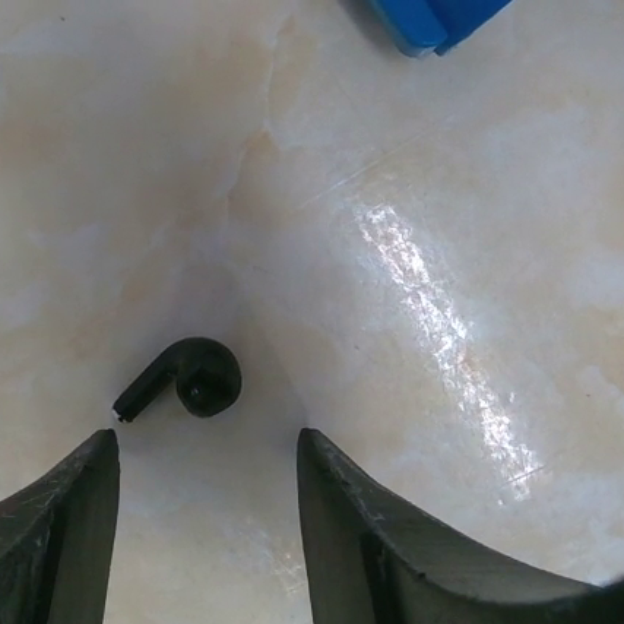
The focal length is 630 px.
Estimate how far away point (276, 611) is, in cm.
16.3
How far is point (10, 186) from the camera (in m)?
0.141
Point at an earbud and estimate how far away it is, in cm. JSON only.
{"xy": [196, 364], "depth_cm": 14.3}
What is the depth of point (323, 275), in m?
0.141
